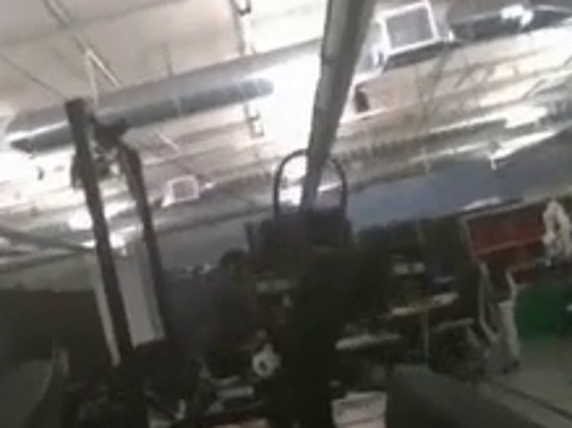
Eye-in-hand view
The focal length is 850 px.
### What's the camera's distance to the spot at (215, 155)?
16.6 ft

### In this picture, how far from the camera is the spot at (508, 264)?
19.2 ft

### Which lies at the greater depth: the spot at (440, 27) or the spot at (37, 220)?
the spot at (440, 27)

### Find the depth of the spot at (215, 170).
16.6 ft

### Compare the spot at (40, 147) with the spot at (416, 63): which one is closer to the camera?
the spot at (40, 147)

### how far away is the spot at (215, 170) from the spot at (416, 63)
5.2 ft

